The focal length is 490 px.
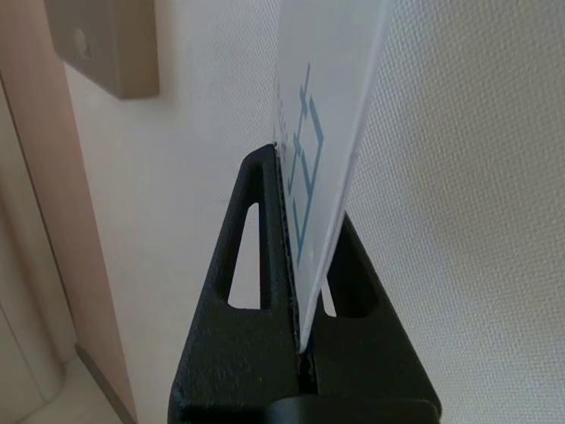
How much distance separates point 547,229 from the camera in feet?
0.455

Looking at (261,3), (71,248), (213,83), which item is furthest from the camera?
(71,248)

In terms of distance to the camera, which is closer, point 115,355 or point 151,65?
point 151,65

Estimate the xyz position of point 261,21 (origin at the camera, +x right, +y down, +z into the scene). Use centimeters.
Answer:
(-0.8, -6.9, 17.5)

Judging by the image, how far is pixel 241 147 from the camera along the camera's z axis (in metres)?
0.217

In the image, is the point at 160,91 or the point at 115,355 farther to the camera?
the point at 115,355

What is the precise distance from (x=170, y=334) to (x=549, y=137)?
1.097 feet

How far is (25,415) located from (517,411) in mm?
1020

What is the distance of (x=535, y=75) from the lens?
123 millimetres

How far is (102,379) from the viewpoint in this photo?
3.231 ft

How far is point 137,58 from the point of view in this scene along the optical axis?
22.8cm

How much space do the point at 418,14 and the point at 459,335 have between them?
0.108 m

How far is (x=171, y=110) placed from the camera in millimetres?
246

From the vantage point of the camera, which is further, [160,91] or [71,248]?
[71,248]

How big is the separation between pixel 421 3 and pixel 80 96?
10.21 inches

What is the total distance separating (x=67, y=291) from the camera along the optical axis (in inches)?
34.51

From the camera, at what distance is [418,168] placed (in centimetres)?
15.8

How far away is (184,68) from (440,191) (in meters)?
0.129

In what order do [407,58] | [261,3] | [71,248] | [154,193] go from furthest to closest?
[71,248], [154,193], [261,3], [407,58]

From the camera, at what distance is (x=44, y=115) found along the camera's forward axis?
528mm

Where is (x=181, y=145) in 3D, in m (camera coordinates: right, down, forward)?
(-0.054, -0.035, 0.254)

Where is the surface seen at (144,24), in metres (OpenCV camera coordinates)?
(-0.065, -0.088, 0.220)
